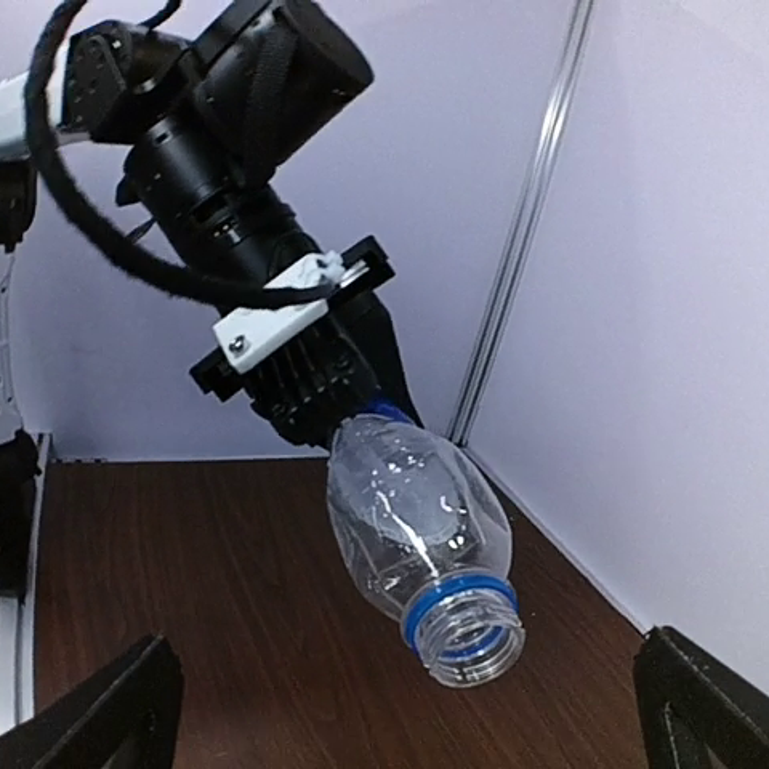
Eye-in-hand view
axial distance tip to the bottle:
5.7 cm
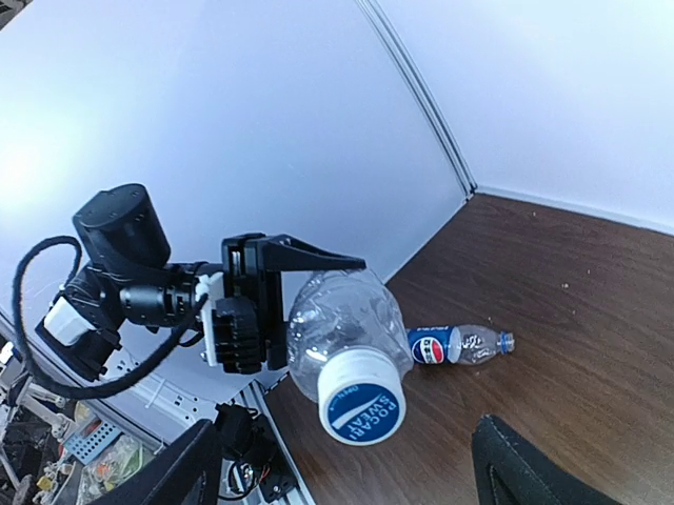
axial distance tip to the cap at [361, 399]:
2.5 cm
